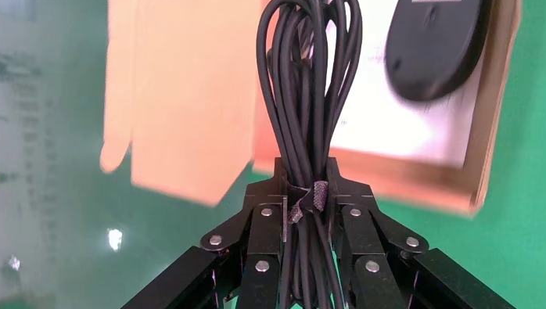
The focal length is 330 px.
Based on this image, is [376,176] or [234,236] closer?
[234,236]

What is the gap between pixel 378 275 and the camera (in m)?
0.089

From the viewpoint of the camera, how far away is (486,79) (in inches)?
7.49

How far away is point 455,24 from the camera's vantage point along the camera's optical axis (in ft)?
0.611

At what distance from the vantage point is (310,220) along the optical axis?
145 mm

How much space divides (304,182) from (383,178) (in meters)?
0.103

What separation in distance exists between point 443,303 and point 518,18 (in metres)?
0.168

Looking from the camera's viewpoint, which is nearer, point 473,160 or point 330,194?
point 330,194

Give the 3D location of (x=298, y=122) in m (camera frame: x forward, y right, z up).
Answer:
(0.145, 0.011, 0.014)

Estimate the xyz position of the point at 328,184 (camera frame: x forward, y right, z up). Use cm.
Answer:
(14.2, 2.4, -1.3)

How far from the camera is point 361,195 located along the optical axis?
134mm

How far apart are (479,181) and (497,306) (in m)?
0.137

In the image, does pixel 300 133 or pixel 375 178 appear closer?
pixel 300 133

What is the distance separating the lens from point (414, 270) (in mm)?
99

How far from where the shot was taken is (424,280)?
0.095 m

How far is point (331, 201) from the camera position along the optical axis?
136 mm

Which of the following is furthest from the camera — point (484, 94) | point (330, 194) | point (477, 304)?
point (484, 94)

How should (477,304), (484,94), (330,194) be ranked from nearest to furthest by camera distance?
(477,304)
(330,194)
(484,94)

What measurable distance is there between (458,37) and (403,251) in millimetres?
141

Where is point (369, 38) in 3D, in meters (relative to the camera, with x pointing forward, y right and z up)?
(0.232, 0.067, 0.080)

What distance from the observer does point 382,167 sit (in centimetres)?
23.2
